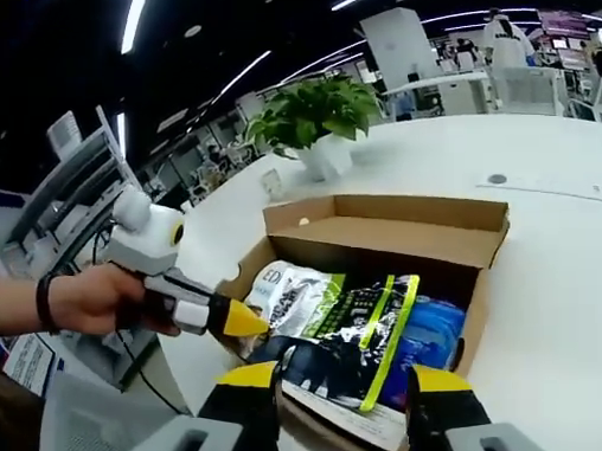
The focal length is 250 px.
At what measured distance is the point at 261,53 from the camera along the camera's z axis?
14.820ft

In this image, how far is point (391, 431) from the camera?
0.344 feet

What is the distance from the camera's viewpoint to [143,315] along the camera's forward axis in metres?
0.21

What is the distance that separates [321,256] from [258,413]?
236mm

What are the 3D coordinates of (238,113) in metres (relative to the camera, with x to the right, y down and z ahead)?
(-1.741, -3.000, 6.081)

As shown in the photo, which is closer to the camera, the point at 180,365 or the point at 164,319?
the point at 164,319

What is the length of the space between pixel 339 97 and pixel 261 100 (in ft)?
20.61

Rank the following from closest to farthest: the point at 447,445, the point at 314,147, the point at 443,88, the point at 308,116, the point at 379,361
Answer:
the point at 447,445
the point at 379,361
the point at 308,116
the point at 314,147
the point at 443,88

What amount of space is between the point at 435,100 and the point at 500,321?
4.35 meters

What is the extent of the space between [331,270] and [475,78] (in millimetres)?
3226

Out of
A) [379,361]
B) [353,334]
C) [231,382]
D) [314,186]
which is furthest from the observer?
[314,186]

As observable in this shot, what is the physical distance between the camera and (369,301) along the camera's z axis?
0.20 m

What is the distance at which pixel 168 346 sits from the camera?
1.352ft

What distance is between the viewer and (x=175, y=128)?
5505 mm

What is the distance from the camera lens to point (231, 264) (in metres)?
0.56

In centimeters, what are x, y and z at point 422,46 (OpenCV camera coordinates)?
(216.1, -364.4, 357.6)

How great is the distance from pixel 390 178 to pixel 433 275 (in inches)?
16.09

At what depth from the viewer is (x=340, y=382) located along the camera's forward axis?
0.499ft

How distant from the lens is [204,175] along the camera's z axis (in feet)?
16.14

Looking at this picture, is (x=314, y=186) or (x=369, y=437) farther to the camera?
(x=314, y=186)

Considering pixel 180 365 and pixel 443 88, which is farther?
pixel 443 88

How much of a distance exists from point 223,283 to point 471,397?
0.32 m

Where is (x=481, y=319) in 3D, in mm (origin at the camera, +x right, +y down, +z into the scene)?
(142, 73, 150)
